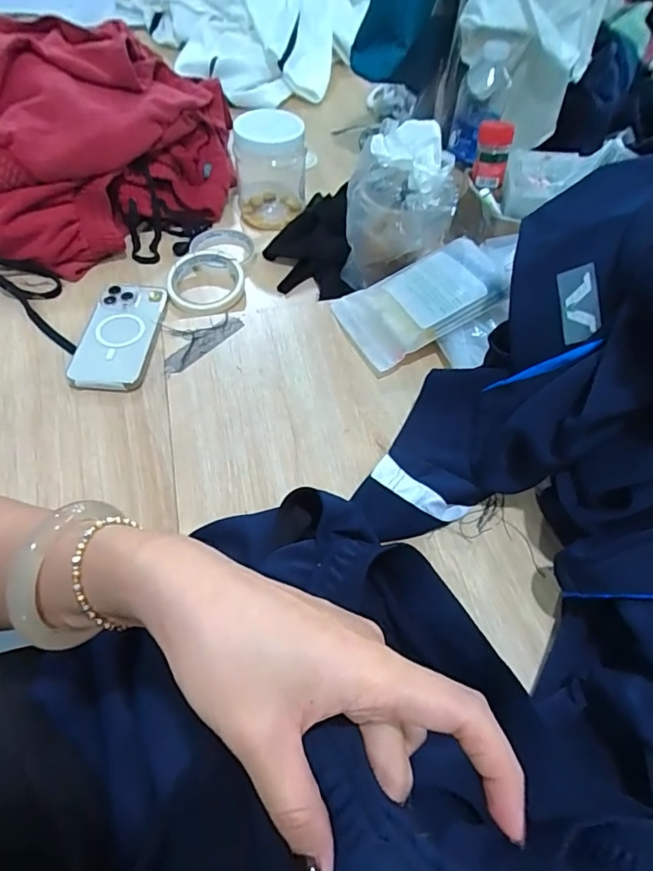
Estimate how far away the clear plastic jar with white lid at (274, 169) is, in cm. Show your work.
Opposite edges: (269, 108), (269, 231)
Real size: about 17.0 cm
Size in the image = 231 - 108 = 123 px
Focal length: about 510 px
Distance from the camera = focal length * real size / size in the image = 510 * 17.0 / 123 = 70.5 cm
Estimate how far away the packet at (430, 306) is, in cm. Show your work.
Opposite edges: (351, 341), (489, 256)
Real size: about 17.2 cm
Size in the image = sqrt((489 - 351)^2 + (341 - 256)^2) = 162 px
Distance from the camera = focal length * real size / size in the image = 510 * 17.2 / 162 = 54.1 cm
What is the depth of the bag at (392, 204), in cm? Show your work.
Opposite edges: (388, 123), (377, 282)
Real size: about 17.5 cm
Size in the image = sqrt((388 - 377)^2 + (282 - 123)^2) = 159 px
Distance from the camera = focal length * real size / size in the image = 510 * 17.5 / 159 = 56.1 cm
